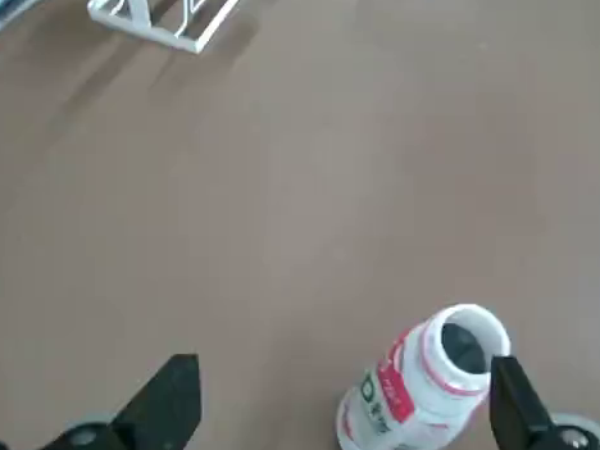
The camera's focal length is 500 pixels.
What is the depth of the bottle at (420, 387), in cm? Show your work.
Actual size ≈ 5.2 cm
Endpoints: (387, 355), (463, 428)
Size in the image = sqrt((463 - 387)^2 + (428 - 355)^2) = 105 px
Distance from the camera = focal length * actual size / size in the image = 500 * 5.2 / 105 = 24.8 cm
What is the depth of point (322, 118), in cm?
54.9
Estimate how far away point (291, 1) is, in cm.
65.7
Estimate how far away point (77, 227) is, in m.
0.419
